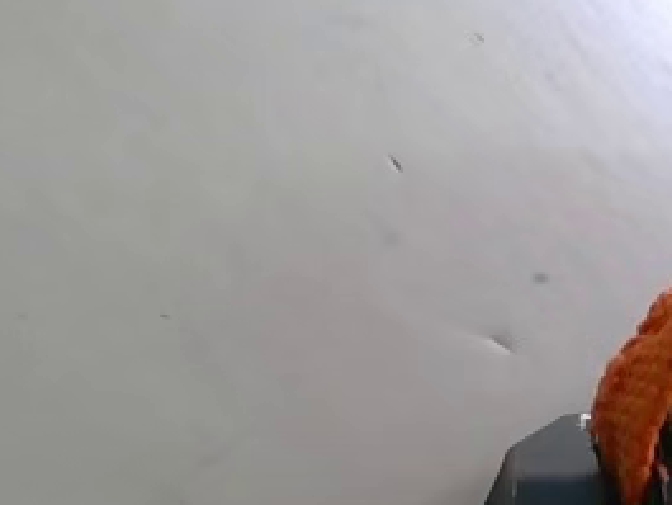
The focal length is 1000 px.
* **deeper of point (46,265) and point (285,87):** point (285,87)
* **point (422,112) depth estimate:** 16 centimeters
* **nearer of point (97,178) and point (478,54):** point (97,178)
* **point (538,158) distance from viewpoint:** 17 centimeters
